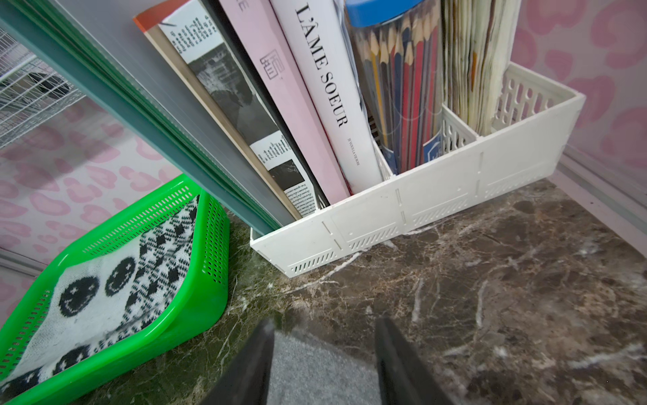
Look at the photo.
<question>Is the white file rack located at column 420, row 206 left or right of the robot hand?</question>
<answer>Right.</answer>
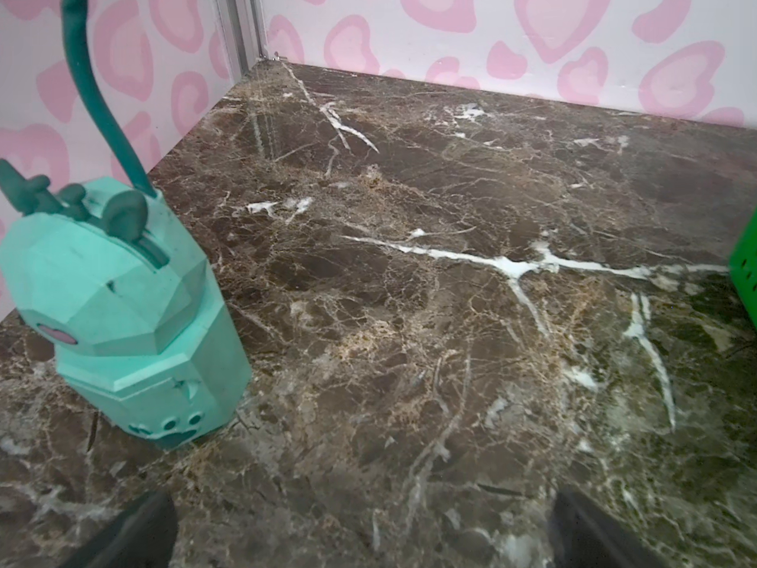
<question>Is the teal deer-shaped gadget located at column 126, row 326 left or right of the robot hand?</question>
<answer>Left.</answer>
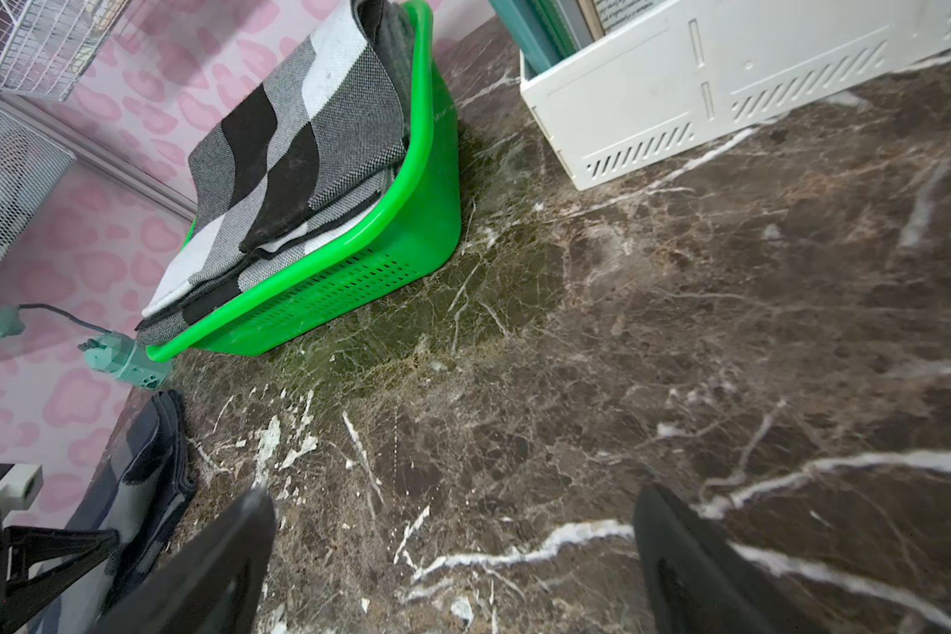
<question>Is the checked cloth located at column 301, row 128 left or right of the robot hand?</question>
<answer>Left.</answer>
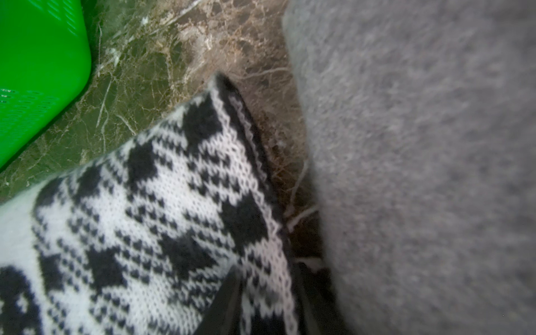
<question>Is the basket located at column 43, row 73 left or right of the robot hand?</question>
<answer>Left.</answer>
